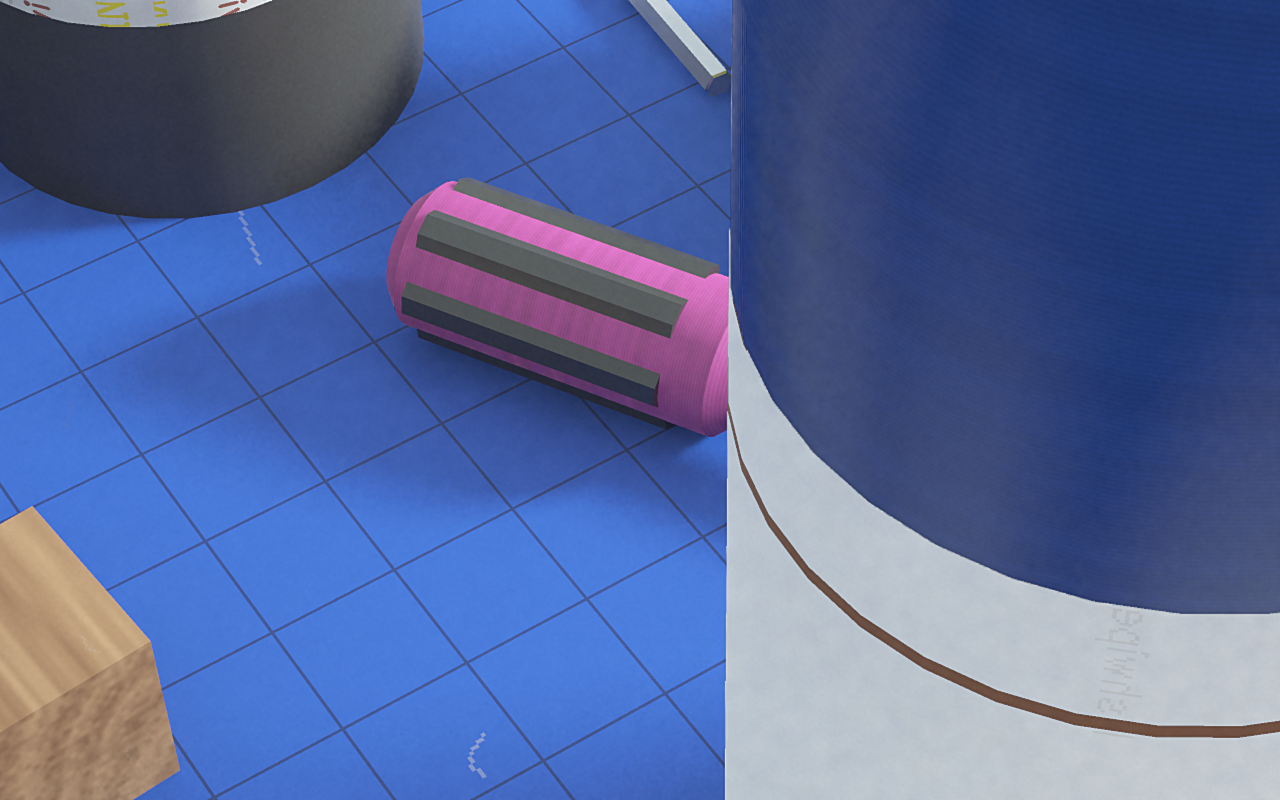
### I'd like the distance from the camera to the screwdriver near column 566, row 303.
43.3 centimeters

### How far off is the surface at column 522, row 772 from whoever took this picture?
40.5 centimeters

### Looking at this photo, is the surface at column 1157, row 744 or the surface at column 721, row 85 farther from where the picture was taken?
the surface at column 721, row 85

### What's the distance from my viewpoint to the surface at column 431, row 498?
43.6 centimeters

